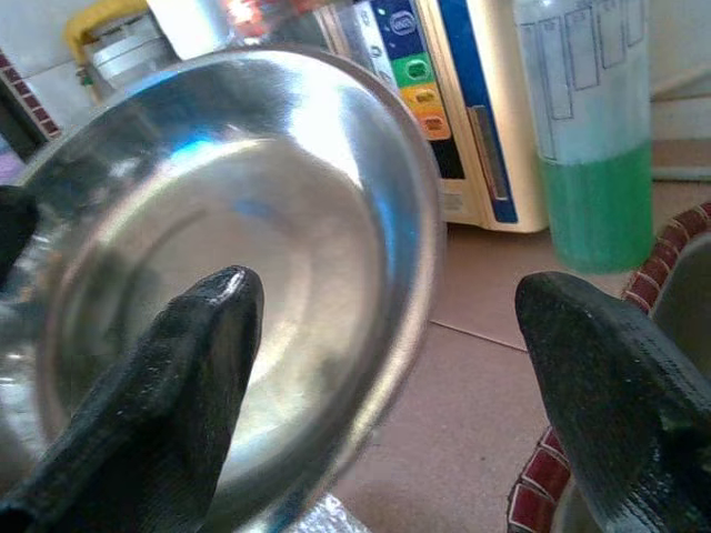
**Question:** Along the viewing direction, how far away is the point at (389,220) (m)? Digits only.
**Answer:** 0.134

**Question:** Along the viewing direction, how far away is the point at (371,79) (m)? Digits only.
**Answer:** 0.139

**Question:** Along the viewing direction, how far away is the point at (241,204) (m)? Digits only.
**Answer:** 0.179

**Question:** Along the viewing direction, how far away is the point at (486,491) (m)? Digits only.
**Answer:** 0.208

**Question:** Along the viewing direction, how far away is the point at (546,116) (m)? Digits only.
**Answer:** 0.251

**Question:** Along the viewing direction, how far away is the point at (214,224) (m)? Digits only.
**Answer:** 0.180

